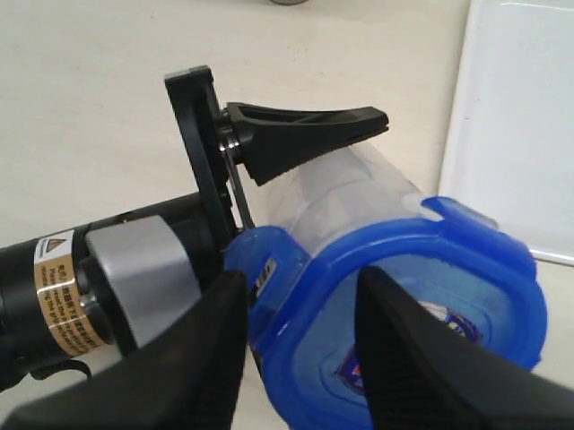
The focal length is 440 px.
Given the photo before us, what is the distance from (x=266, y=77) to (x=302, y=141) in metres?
0.177

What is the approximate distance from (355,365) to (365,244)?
1.55 inches

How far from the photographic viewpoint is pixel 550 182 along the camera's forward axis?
0.970ft

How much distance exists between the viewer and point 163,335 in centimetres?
8.1

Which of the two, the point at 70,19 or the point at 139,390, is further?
the point at 70,19

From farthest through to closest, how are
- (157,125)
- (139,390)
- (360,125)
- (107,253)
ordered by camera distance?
(157,125)
(360,125)
(107,253)
(139,390)

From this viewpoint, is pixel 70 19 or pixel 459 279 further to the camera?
pixel 70 19

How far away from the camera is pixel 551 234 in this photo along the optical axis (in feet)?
0.952

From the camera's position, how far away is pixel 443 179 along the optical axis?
30.5 centimetres

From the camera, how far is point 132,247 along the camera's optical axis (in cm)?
15.3

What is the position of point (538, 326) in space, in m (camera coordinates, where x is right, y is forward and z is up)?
(0.072, 0.127, -0.037)

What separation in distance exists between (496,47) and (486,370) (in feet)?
1.005

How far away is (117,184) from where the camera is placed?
34.5 cm

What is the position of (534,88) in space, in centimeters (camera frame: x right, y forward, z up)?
(17.1, 30.8, 7.5)

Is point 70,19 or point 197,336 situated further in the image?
point 70,19

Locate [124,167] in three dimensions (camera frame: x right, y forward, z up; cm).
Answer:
(-12.6, 34.6, 2.4)

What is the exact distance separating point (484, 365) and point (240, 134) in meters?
0.124

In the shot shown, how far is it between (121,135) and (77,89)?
58mm

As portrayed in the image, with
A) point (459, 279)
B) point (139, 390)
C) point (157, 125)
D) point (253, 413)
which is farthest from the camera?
point (157, 125)

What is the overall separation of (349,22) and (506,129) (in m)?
0.138

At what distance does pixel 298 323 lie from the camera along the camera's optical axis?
0.122 meters

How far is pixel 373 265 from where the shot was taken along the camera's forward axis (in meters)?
0.121

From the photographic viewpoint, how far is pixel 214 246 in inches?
6.91
